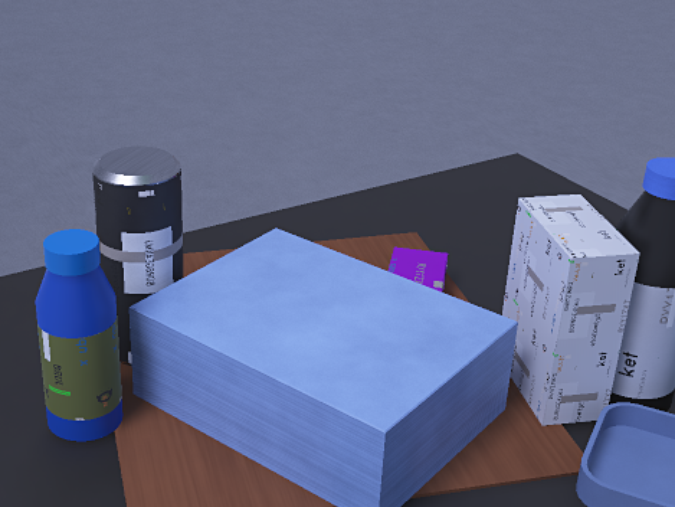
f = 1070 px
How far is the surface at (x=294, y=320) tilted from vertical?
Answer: Approximately 90 deg
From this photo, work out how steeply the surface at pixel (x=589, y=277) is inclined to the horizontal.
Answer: Approximately 90 deg
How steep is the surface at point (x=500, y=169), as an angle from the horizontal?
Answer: Approximately 0 deg
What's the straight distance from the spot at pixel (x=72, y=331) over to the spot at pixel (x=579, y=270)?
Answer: Approximately 28.0 cm
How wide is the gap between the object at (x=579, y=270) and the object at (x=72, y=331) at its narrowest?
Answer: Approximately 24.6 cm
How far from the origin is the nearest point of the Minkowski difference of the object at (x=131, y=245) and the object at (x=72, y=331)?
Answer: Approximately 3.3 cm
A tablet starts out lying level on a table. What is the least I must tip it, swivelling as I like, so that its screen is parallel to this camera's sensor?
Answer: Approximately 62 deg
